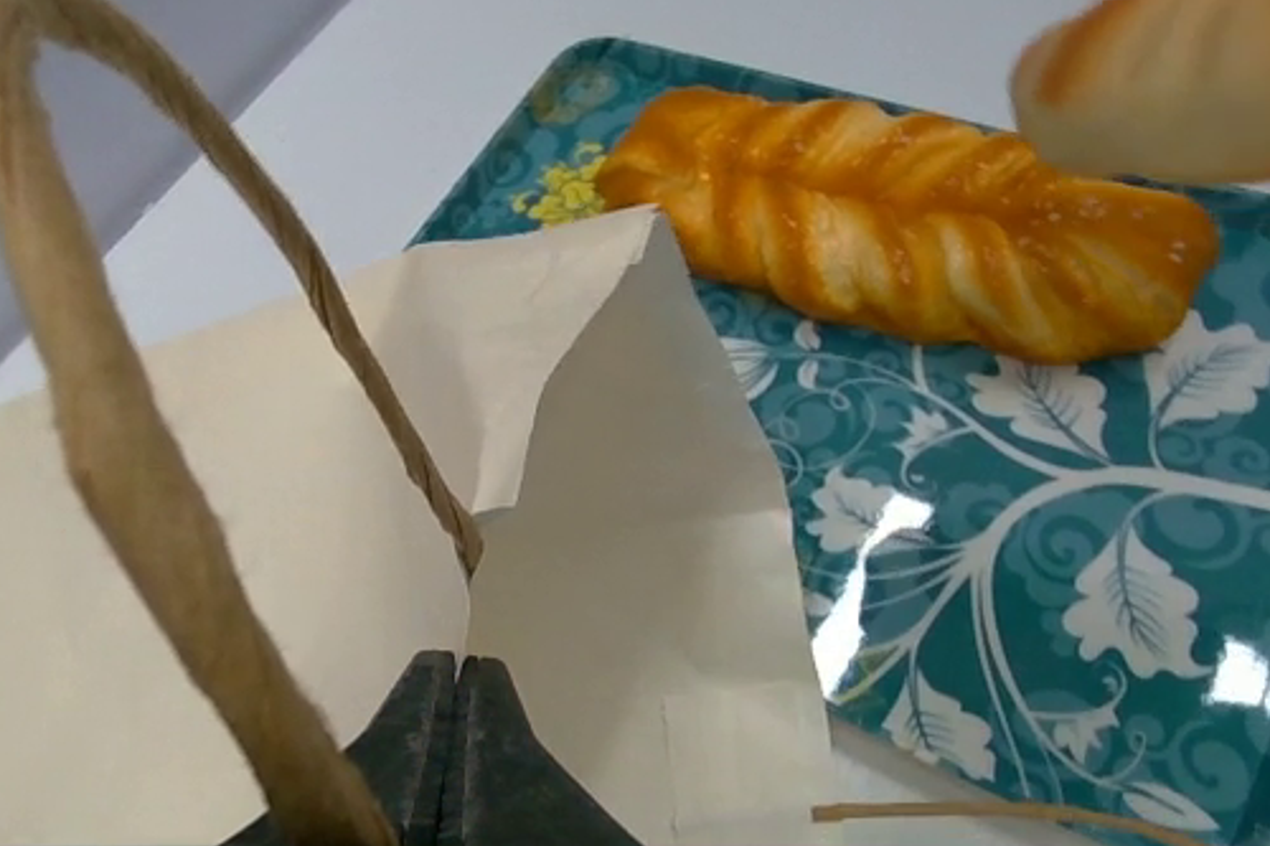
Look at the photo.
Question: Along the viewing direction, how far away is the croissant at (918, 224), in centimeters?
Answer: The depth is 37.4 cm.

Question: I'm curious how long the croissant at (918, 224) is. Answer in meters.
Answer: About 0.223 m, I think.

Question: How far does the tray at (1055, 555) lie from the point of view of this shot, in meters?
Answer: Depth: 0.342 m.

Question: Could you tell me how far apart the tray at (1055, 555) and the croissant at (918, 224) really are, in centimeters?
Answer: My estimate is 13.4 cm.

